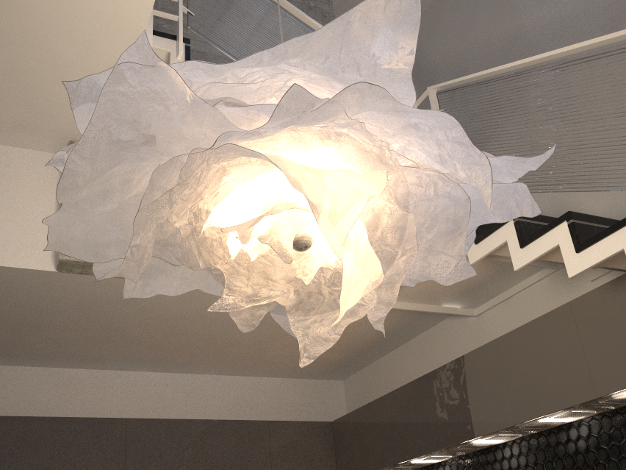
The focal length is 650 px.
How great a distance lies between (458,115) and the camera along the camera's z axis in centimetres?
368

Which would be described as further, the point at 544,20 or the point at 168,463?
the point at 168,463

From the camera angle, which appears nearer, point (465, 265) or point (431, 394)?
point (465, 265)

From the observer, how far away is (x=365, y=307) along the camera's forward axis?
156cm

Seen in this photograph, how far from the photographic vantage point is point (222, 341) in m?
5.08

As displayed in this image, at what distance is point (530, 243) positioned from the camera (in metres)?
3.12

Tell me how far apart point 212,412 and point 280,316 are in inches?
163

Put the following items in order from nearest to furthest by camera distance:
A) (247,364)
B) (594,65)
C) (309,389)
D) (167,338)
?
(594,65), (167,338), (247,364), (309,389)

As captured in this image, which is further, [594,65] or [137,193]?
[594,65]

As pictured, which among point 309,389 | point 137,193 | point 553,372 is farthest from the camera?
point 309,389

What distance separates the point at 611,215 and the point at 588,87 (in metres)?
1.21

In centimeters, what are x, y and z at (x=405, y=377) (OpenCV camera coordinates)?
(77, 120, 546)

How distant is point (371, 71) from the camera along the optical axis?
123 centimetres

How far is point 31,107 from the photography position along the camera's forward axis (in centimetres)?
371

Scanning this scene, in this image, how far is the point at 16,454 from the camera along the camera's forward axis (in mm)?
4555

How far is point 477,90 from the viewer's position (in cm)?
356

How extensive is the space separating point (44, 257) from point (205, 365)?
2178 mm

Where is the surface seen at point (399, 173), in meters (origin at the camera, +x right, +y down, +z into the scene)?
(0.19, -0.14, 1.48)

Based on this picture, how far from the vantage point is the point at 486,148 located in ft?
11.2

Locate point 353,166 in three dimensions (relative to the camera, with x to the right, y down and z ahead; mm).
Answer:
(85, -142, 1371)

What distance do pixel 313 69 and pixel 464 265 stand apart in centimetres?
62

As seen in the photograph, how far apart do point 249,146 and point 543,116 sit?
6.99ft

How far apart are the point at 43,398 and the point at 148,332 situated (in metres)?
1.19
